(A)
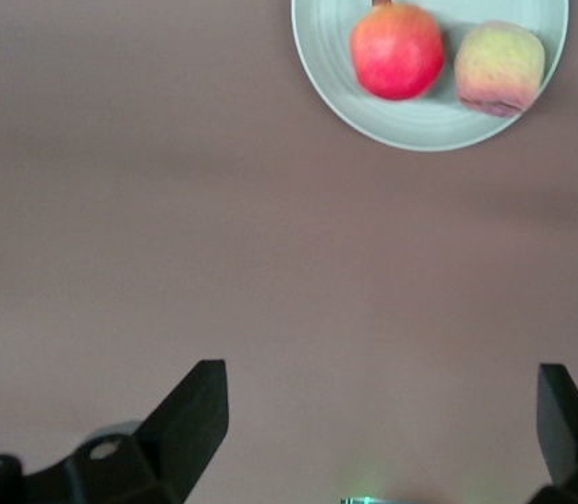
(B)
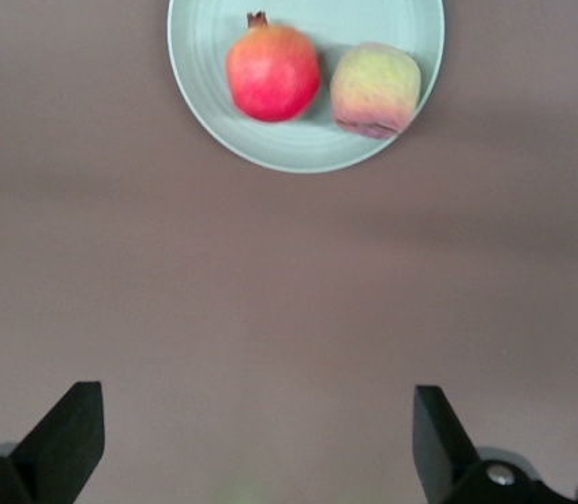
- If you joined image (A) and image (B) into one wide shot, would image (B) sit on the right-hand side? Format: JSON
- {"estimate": "yes"}
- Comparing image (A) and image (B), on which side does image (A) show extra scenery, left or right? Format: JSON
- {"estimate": "left"}
